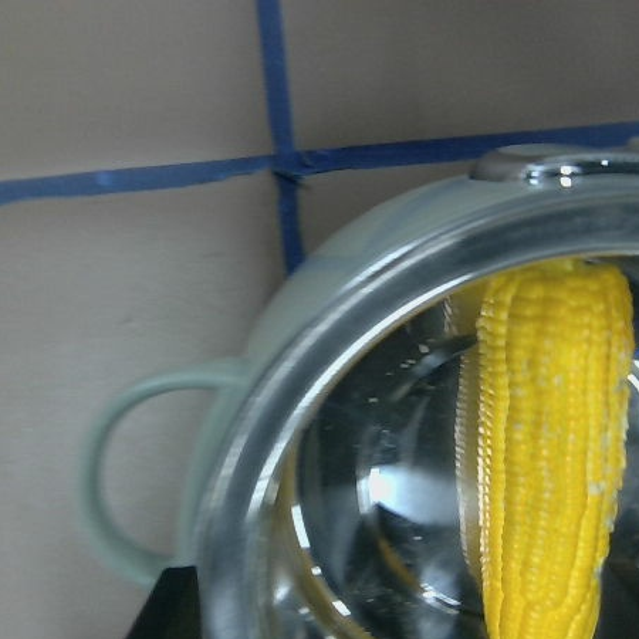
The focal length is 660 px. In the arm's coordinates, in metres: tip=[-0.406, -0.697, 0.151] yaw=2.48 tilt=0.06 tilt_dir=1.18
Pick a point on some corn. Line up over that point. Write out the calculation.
Corn: at (555, 320)
Spot straight below the gripper: (370, 437)
Gap right in the image ≈ 0.055 m
Gap up in the image ≈ 0.055 m
Image right, in the arm's axes = (cos(yaw), sin(yaw)) = (cos(2.48), sin(2.48)) = (-0.789, 0.614)
Image up, in the arm's axes = (-sin(yaw), cos(yaw)) = (-0.614, -0.789)
Move = gap right * image right + gap up * image up = 0.055 * (-0.789, 0.614) + 0.055 * (-0.614, -0.789) = (-0.077, -0.010) m
New position = tip + move = (-0.406, -0.697) + (-0.077, -0.010) = (-0.483, -0.707) m
Distance to move = sqrt((-0.077)^2 + (-0.010)^2) = 0.078 m
Lined up before the move (within 0.02 m)? 0.078 >= 0.02, so no
